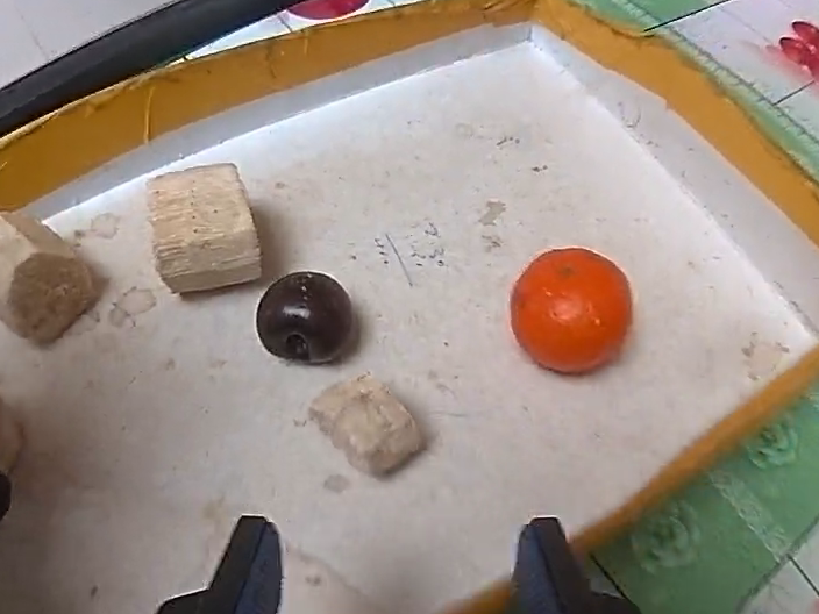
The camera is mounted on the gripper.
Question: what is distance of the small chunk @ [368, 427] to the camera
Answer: 173 millimetres

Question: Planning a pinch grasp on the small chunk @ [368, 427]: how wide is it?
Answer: 20 millimetres

